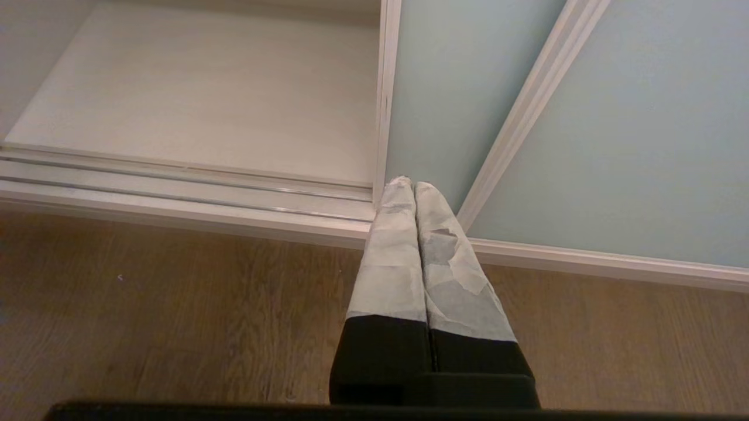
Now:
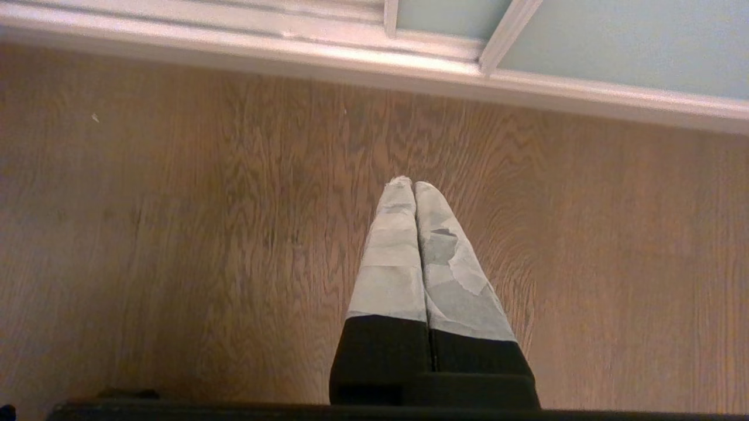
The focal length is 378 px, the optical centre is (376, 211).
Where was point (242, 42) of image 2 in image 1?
[257, 216]
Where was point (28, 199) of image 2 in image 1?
[39, 354]
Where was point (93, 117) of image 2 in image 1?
[118, 276]
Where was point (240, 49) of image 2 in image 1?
[255, 221]
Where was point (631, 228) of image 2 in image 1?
[606, 375]
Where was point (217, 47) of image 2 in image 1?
[235, 220]
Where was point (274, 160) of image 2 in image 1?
[274, 314]
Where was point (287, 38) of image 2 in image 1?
[294, 212]
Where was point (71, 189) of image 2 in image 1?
[82, 343]
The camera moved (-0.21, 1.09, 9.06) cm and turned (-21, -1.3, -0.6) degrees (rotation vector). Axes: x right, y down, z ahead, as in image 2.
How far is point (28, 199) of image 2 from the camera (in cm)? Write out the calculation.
Match in image 1: (39, 354)
Lens distortion: small
Corrected for the turn = (39, 354) rotated by (21, 1.3, 0.6) degrees = (74, 205)
Parallax in x = 74 − 28 = 46 px
Pixels from centre = 74 − 376 = -302 px
Depth = (focal length × move right − pixels from centre × move ahead) / parallax = (378 × (-0.21) − (-302) × 9.06) / 46 = (-79.38 − (-2736.12)) / 46 = 2656.74 / 46 = 57.8 cm
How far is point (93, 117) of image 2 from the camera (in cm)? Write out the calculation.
Match in image 1: (118, 276)
Lens distortion: small
Corrected for the turn = (118, 276) rotated by (21, 1.3, 0.6) degrees = (129, 133)
Parallax in x = 129 − 93 = 36 px
Pixels from centre = 129 − 376 = -247 px
Depth = (focal length × move right − pixels from centre × move ahead) / parallax = (378 × (-0.21) − (-247) × 9.06) / 36 = (-79.38 − (-2237.82)) / 36 = 2158.44 / 36 = 60.0 cm
